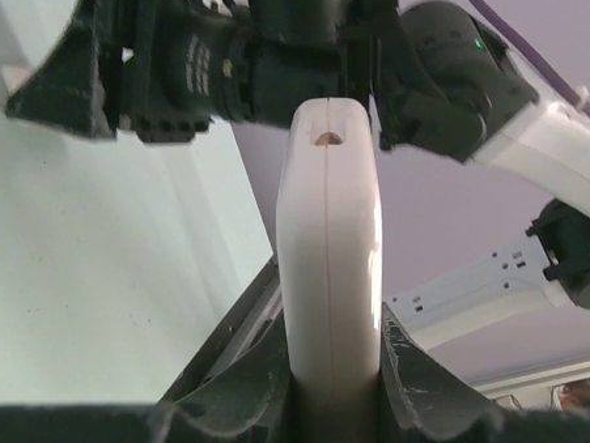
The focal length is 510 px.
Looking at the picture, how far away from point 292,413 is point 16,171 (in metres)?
0.30

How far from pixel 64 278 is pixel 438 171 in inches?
23.62

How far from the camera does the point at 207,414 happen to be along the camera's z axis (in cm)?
7.2

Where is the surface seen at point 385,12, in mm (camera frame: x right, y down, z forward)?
(44, -103, 248)

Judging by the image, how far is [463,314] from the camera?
1.496ft

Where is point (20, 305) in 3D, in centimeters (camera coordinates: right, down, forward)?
(-15.4, 4.7, 30.2)

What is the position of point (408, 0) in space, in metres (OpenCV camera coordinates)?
(0.169, -0.327, 0.744)

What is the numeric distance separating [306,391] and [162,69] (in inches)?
9.56

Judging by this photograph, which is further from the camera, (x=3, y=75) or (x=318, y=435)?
(x=3, y=75)

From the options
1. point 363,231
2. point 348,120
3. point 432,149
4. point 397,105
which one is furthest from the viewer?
point 432,149

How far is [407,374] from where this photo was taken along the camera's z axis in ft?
0.29

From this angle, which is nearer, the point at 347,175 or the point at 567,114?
the point at 347,175

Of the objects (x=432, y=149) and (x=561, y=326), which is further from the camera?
(x=561, y=326)

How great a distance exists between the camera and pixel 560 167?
12.62 inches

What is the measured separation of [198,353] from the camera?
1.595ft

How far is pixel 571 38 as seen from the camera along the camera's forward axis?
71.7 centimetres

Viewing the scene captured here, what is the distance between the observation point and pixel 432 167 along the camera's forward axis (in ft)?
2.61

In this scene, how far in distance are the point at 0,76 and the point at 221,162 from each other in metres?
0.36

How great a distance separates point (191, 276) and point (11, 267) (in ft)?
0.73

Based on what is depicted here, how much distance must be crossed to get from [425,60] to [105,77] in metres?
0.17

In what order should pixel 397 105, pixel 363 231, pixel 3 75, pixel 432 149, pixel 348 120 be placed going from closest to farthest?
pixel 363 231 → pixel 348 120 → pixel 397 105 → pixel 432 149 → pixel 3 75

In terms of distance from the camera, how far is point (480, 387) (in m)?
0.87

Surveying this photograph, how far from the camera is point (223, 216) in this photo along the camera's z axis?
645 millimetres
